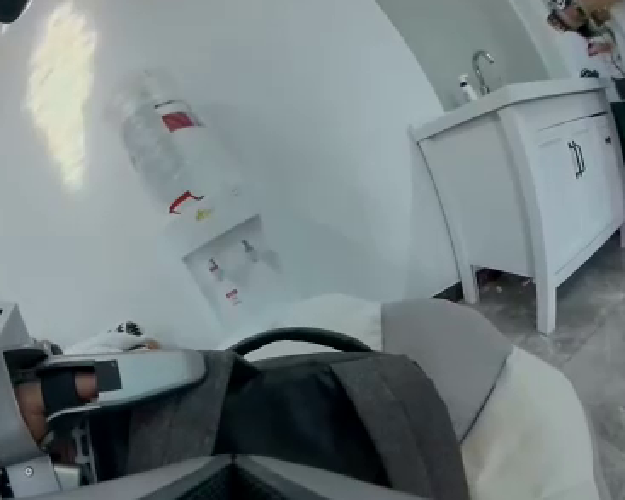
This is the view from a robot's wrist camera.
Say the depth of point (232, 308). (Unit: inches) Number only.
28.0

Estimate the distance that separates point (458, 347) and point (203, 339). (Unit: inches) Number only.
36.1

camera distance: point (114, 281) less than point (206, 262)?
no

